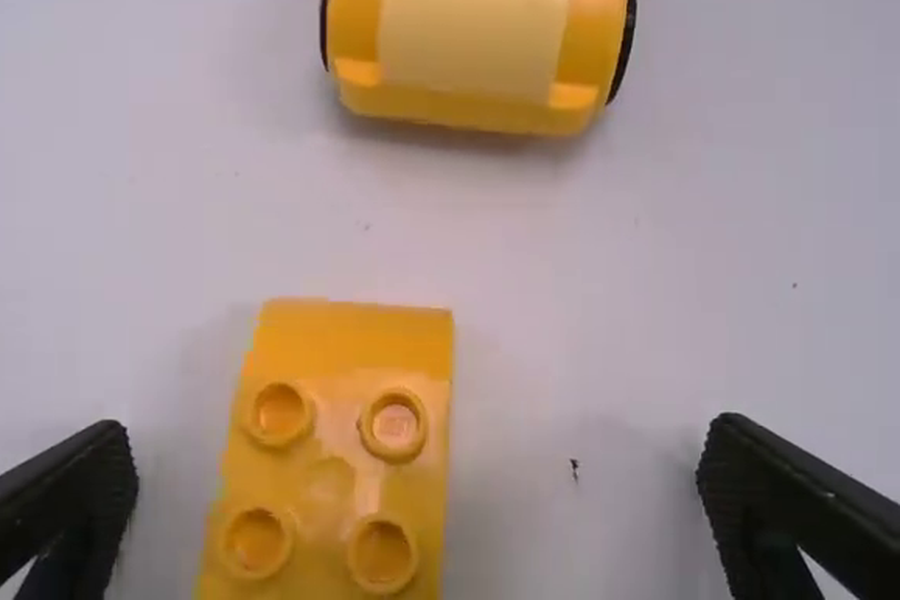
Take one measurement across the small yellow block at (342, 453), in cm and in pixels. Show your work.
Actual size ≈ 3.0 cm
Endpoints: (226, 447), (448, 460)
Size in pixels = √((448 − 226)² + (460 − 447)²) = 222 px
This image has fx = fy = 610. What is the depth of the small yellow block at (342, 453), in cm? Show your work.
Depth = focal length × actual size ÷ size in pixels = 610 × 3.0 ÷ 222 = 8.2 cm
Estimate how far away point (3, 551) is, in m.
0.066
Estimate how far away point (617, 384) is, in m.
0.109
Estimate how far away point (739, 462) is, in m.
0.084
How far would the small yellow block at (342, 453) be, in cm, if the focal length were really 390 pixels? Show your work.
Depth = focal length × actual size ÷ size in pixels = 390 × 3.0 ÷ 222 = 5.3 cm
